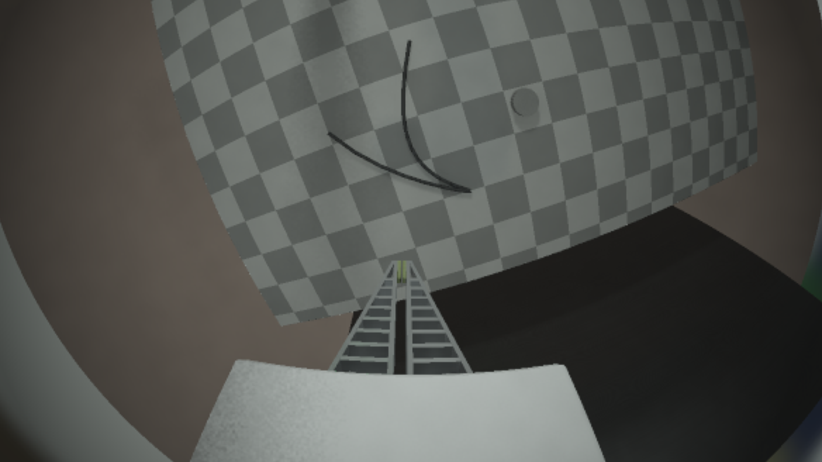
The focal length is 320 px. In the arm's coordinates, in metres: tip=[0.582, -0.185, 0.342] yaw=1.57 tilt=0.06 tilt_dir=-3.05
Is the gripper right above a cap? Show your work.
Cap: at (524, 102)
Going straight down, the gripper lands at: (404, 170)
Offset right in the image ≈ 0.153 m
Offset up in the image ≈ 0.100 m
Image right, in the arm's axes = (cos(yaw), sin(yaw)) = (cos(1.57), sin(1.57)) = (0.001, 1.000)
Image up, in the arm's axes = (-sin(yaw), cos(yaw)) = (-1.000, 0.001)
Move = offset right × image right + offset up × image up = 0.153 × (0.001, 1.000) + 0.100 × (-1.000, 0.001) = (-0.100, 0.153) m
New position = tip + move = (0.582, -0.185) + (-0.100, 0.153) = (0.482, -0.032) m
Length of the move = √((-0.100)² + 0.153²) = 0.183 m
Lined up (within 0.02 m)? 0.183 ≥ 0.02, so no
